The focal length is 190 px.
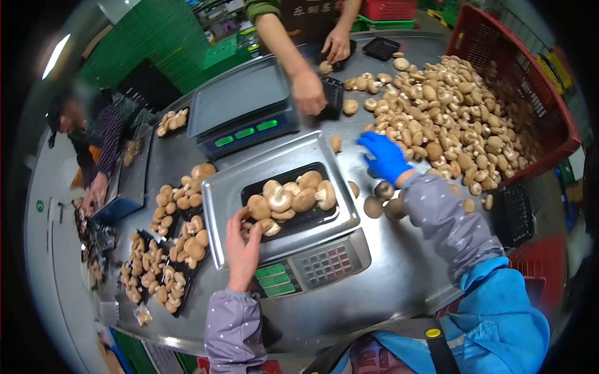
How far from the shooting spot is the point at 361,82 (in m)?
0.571

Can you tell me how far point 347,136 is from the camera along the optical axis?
547 millimetres

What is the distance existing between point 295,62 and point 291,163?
0.270 metres

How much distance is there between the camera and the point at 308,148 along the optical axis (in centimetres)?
44.4

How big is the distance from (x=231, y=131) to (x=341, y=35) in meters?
0.512

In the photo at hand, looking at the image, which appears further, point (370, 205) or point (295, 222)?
point (370, 205)

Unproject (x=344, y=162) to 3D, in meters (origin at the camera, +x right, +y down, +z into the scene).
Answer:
(0.108, -0.080, 0.527)

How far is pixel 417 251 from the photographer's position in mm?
423

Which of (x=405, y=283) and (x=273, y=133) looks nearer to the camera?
(x=405, y=283)

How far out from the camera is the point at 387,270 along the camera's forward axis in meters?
0.430

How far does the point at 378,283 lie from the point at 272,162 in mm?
402

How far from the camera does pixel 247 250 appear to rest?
307 mm

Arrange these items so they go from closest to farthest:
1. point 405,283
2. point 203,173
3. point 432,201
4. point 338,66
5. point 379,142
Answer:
point 432,201 → point 379,142 → point 405,283 → point 203,173 → point 338,66

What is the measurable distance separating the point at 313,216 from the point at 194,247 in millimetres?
359

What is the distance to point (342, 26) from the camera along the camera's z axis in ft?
1.637

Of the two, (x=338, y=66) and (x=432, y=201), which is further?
(x=338, y=66)

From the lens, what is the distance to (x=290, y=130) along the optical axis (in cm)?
57.4

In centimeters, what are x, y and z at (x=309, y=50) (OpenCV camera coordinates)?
(1.6, -59.8, 66.1)

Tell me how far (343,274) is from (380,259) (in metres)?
0.111

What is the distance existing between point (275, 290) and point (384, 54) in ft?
3.124

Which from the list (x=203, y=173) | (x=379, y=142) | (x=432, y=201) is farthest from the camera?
(x=203, y=173)

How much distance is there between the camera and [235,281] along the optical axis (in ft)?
0.931

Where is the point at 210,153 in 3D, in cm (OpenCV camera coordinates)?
(-31.3, -12.3, 57.4)
